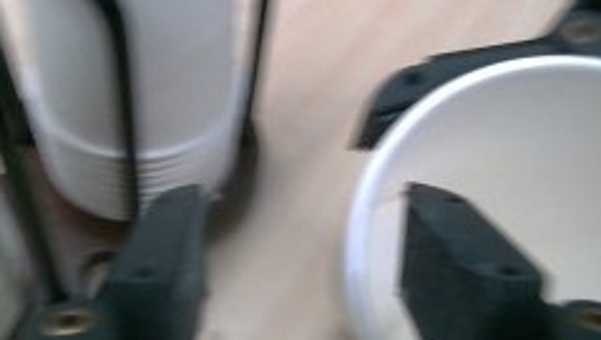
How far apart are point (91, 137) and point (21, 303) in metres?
0.064

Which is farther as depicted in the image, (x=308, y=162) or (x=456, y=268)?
(x=308, y=162)

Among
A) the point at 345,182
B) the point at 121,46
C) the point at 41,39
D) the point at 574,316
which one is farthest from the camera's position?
the point at 345,182

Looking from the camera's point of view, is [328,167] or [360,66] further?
[360,66]

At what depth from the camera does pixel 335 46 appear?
30.7 cm

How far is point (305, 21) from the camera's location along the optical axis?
1.035 ft

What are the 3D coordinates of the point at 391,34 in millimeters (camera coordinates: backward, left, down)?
(-322, -51, -78)

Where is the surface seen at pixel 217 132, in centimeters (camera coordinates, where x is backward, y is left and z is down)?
(-19.2, 3.0, -1.3)

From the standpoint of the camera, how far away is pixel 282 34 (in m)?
0.306

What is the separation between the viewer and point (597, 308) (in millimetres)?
72

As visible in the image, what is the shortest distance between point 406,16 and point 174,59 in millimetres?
213

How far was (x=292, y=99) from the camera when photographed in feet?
0.914

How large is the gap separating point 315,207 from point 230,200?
0.125 ft

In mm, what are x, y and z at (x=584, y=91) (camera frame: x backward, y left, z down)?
(-113, -56, -15)

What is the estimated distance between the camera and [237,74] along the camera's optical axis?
0.627ft

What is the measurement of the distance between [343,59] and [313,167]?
7.7 centimetres

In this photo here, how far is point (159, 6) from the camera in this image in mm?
137

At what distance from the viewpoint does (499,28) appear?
343 mm

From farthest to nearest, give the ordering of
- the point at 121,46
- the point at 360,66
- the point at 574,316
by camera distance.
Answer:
the point at 360,66, the point at 121,46, the point at 574,316

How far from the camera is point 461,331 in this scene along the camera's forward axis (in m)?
0.076

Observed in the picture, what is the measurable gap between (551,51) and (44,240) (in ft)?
0.439

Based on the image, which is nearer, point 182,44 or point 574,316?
point 574,316

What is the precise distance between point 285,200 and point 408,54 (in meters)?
0.125
